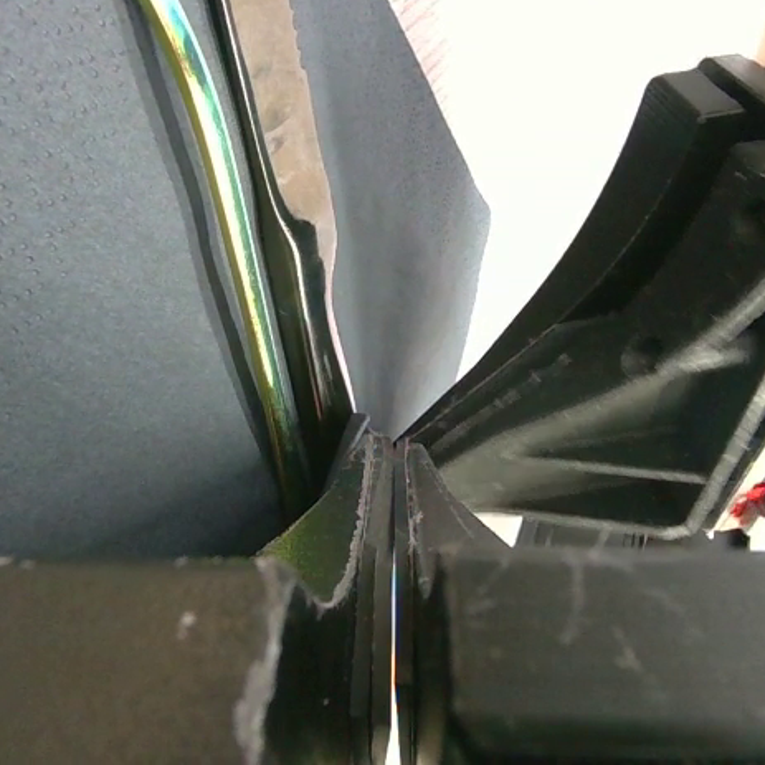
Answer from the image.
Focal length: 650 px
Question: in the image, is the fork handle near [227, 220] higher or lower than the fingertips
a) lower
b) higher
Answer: b

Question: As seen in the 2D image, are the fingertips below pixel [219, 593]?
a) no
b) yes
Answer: a

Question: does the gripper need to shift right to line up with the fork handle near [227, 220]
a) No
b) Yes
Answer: a

